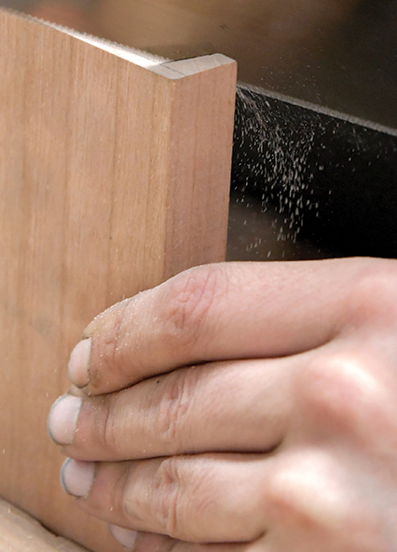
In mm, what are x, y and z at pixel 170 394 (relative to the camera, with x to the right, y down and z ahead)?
(-10, 40, 418)

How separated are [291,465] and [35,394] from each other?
0.51ft

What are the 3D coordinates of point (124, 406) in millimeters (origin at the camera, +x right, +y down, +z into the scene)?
(-26, 46, 434)

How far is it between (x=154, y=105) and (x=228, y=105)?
1.2 inches

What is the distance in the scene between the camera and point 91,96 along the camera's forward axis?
43 cm

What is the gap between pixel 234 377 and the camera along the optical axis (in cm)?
40

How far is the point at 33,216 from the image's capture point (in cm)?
47

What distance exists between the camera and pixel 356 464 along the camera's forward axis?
1.21 feet

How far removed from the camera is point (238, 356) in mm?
405

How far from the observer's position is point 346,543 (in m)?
0.36

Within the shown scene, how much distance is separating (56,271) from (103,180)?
5cm

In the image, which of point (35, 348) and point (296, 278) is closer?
point (296, 278)

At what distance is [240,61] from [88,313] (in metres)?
0.11

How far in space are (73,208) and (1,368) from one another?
91mm

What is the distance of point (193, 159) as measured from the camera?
1.39 feet

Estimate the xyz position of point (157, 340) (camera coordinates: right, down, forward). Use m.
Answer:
(-0.01, 0.02, 0.41)

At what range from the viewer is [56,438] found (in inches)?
18.0

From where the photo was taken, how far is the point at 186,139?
1.37 ft

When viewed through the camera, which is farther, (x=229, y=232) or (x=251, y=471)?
(x=229, y=232)

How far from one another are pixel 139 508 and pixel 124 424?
0.03 metres
